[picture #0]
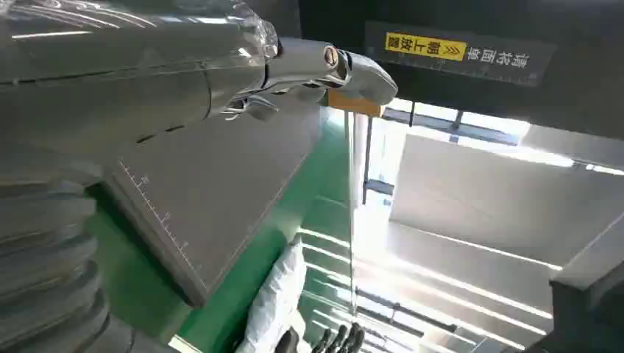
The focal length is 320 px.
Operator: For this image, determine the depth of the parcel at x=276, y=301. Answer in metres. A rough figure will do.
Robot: 0.6 m
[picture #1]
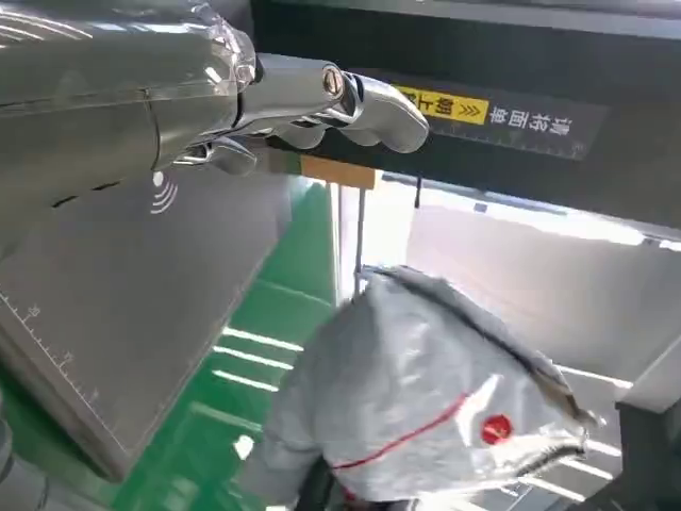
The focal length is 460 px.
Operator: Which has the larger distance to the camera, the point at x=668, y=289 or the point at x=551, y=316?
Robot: The point at x=551, y=316
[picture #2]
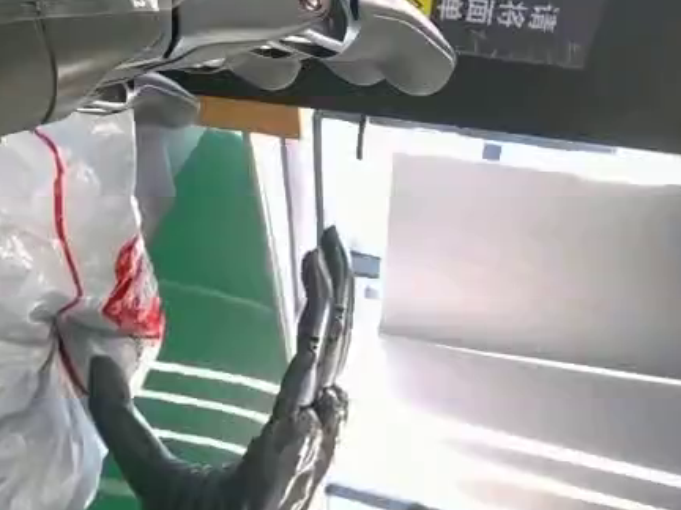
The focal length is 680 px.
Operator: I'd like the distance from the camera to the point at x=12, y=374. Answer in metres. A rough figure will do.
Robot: 0.3 m
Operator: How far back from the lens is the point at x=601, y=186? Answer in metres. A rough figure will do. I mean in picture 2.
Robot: 2.6 m
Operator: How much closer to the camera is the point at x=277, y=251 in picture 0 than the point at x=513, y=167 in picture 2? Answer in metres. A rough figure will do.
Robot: 2.1 m
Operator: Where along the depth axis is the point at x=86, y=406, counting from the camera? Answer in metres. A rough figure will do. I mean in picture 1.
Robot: 0.3 m
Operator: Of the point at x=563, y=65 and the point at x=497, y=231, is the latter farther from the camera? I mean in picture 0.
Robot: Yes
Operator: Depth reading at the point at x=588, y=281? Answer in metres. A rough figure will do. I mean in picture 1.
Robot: 2.6 m
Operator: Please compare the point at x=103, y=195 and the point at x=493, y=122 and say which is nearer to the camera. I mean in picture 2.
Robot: The point at x=103, y=195
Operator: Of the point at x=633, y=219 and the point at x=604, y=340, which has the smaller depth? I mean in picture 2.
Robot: The point at x=633, y=219
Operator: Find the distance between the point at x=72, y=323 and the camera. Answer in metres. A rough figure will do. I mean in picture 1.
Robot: 0.3 m
